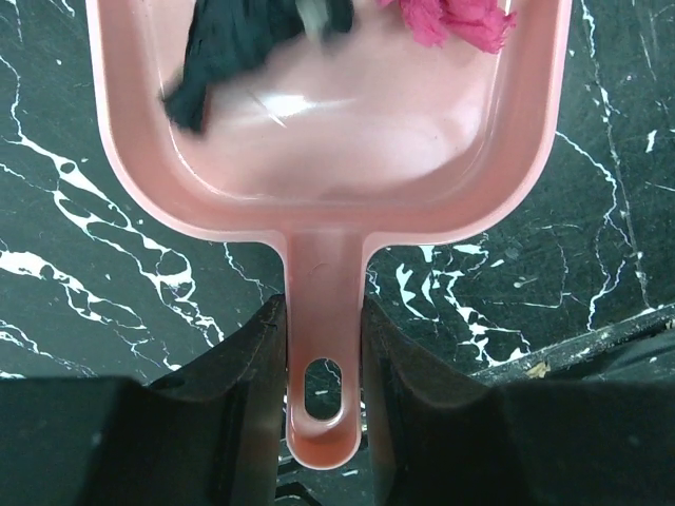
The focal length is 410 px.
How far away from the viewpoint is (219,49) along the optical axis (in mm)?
137

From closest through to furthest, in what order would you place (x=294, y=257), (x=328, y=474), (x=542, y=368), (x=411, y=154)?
(x=294, y=257) → (x=411, y=154) → (x=542, y=368) → (x=328, y=474)

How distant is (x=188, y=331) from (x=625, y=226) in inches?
8.74

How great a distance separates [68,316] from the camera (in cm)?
22.3

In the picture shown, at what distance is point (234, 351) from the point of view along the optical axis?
9.2cm

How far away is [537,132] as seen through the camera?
12.5 cm

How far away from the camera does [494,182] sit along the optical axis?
5.49 inches

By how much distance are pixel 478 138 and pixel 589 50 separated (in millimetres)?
54

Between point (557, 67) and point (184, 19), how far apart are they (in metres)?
0.12

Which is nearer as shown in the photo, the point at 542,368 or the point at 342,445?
the point at 342,445

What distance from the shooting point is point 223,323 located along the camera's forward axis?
8.70 inches

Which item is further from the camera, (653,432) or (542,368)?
(542,368)

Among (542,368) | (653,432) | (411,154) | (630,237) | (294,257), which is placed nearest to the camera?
(653,432)

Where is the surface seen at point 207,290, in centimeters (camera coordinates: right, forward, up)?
(-6.3, 21.1, -1.7)

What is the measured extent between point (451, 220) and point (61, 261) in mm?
189

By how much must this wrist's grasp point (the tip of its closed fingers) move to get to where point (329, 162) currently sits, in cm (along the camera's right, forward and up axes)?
(0.2, 0.6, 5.3)

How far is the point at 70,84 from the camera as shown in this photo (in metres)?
0.16

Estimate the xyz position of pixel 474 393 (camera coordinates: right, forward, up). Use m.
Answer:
(0.024, 0.069, -0.023)

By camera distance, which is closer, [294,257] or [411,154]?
[294,257]

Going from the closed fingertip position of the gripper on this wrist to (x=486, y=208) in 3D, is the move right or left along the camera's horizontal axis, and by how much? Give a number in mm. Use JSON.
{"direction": "right", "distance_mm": 52}

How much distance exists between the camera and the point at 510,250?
0.19 metres

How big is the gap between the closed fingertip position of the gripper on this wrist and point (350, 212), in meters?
0.04

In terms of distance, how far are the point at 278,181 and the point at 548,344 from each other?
16.8cm

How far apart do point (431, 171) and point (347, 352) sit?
7.3 centimetres

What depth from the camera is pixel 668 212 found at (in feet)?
0.59

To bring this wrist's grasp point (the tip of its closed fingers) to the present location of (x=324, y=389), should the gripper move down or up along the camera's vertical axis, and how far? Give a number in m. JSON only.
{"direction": "down", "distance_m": 0.060}

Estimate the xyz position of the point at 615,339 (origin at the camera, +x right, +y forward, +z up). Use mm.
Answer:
(157, 224, -46)
